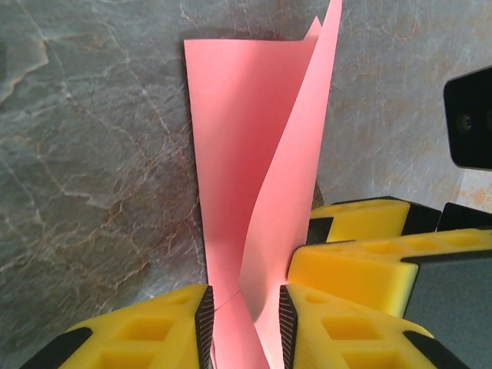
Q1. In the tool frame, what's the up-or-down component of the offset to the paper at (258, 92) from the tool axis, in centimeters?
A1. 5.4 cm up relative to the gripper axis.

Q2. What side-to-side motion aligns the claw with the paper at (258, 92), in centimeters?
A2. Estimate: 0.4 cm to the right.

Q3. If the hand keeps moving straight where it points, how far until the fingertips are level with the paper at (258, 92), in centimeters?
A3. I'd say 4.5 cm.

